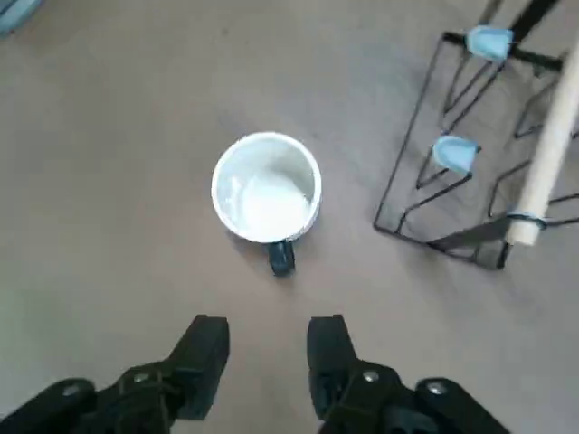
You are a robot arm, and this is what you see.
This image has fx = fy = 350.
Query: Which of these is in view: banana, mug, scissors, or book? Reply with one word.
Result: Mug
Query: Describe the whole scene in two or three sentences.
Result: A white mug with a dark handle sits on a plain grayish surface, in front of two open black gripper fingers. To the right is a black wire rack with light blue pieces on it and a pale rod across it. Part of a light blue object shows in the top left corner.
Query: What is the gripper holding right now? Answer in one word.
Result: Nothing
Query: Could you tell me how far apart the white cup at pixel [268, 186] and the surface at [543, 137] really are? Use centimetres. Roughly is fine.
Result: Approx. 25 centimetres
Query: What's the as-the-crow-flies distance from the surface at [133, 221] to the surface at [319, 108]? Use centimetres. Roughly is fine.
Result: Approx. 25 centimetres
